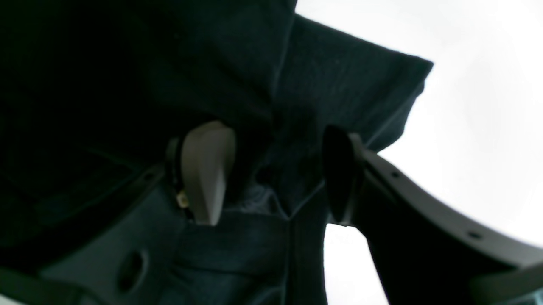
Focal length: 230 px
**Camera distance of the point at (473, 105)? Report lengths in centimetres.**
17.6 centimetres.

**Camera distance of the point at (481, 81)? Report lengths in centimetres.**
17.2 centimetres.

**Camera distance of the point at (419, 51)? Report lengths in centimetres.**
16.4 centimetres.

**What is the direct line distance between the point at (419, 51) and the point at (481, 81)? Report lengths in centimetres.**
5.7 centimetres.

